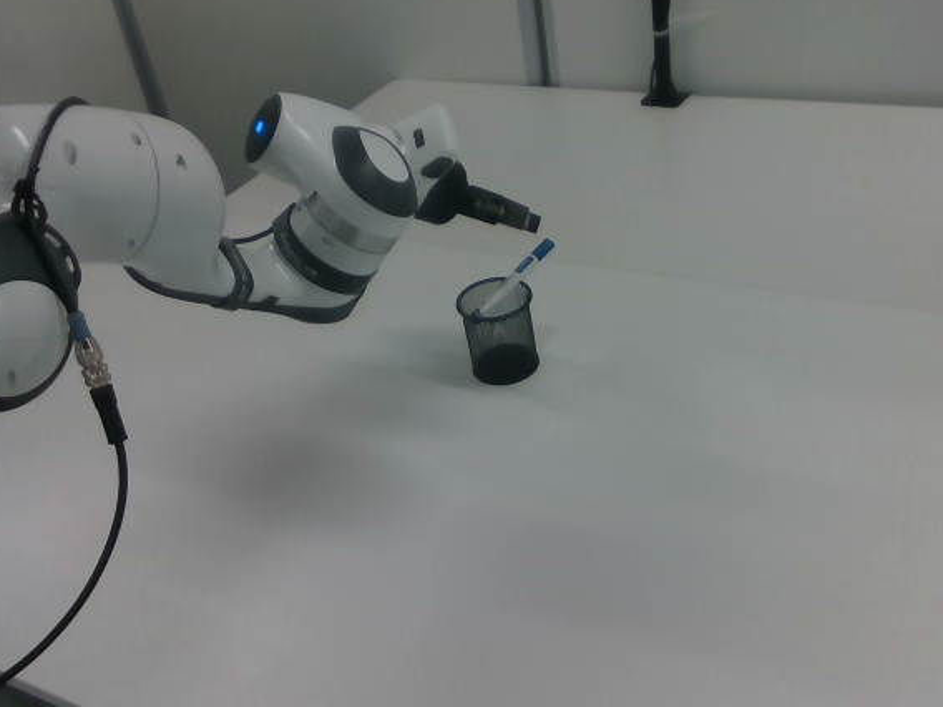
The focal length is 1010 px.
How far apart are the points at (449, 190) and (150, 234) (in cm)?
40.7
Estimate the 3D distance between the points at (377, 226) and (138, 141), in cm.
25.5
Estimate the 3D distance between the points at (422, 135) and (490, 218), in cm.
15.4
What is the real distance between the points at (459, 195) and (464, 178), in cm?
2.0
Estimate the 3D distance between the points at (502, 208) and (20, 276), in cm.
57.4
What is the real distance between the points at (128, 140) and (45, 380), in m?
0.178
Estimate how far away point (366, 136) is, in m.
0.927
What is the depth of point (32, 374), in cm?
57.8
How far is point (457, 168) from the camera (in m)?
1.068
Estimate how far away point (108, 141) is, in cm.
66.5
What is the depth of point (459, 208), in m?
1.070
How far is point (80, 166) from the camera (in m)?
0.644
